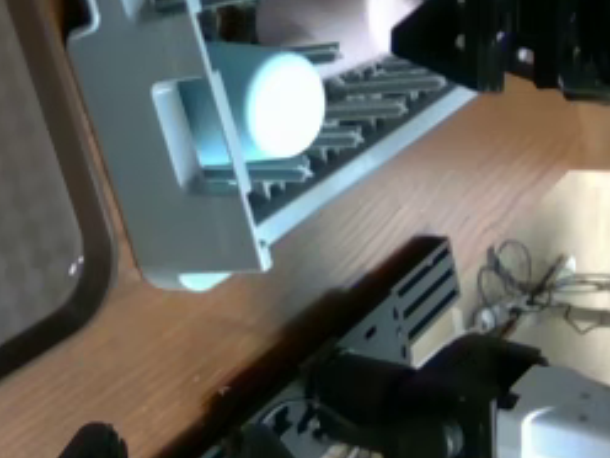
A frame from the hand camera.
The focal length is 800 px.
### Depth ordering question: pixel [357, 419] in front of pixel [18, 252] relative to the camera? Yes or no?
no

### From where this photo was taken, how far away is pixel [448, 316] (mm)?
Around 762 mm.

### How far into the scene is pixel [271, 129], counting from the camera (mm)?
Its depth is about 421 mm.

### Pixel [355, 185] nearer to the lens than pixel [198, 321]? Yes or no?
no

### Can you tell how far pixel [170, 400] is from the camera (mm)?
The camera is 514 mm from pixel [170, 400].

